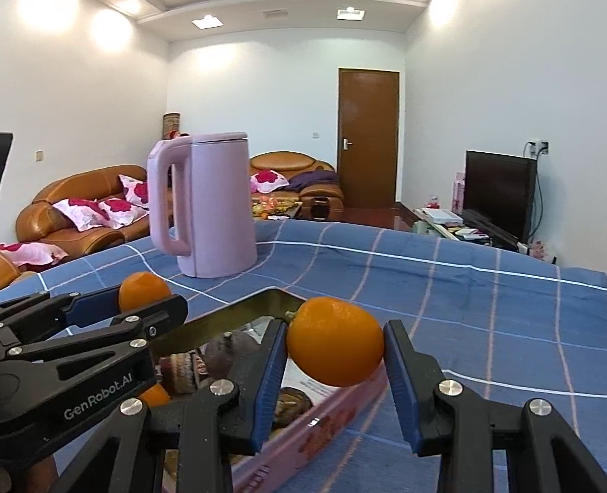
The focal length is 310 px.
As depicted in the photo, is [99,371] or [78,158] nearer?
[99,371]

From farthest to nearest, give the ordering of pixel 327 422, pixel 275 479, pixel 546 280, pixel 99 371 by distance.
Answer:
pixel 546 280 > pixel 327 422 > pixel 275 479 > pixel 99 371

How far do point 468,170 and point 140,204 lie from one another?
2.841 metres

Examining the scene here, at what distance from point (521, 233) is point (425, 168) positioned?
213.7 centimetres

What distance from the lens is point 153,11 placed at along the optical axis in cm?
280.7

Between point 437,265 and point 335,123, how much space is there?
414.7cm

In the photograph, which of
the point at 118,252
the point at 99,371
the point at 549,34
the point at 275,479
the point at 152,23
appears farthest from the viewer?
the point at 152,23

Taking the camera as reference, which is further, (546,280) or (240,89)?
(240,89)

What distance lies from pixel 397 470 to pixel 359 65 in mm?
4663

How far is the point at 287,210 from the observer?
2.346 m

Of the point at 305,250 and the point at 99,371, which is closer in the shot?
the point at 99,371

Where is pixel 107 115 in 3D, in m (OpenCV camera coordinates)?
(-2.333, -1.506, 2.857)

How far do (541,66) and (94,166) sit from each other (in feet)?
13.047

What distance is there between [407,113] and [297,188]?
1.979 m

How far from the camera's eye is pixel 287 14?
3310mm

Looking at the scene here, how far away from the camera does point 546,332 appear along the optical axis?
270mm

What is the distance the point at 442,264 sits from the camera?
37.9cm

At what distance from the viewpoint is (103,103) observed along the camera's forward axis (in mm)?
2732

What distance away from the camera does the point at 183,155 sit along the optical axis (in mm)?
394

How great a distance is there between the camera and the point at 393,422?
20.0 cm

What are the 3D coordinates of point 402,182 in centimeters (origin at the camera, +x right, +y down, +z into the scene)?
(143.8, -94.6, 431.0)

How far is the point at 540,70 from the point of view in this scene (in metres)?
1.120

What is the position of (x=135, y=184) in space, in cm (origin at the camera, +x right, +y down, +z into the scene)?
(-173.5, -62.4, 280.3)
